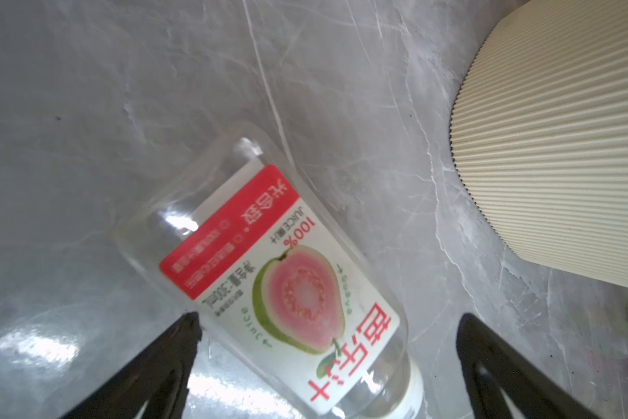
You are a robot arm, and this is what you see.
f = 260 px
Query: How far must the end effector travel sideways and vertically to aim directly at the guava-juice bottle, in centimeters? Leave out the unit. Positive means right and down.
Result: [-3.2, -2.9]
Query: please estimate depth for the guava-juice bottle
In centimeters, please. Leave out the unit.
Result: 9.3
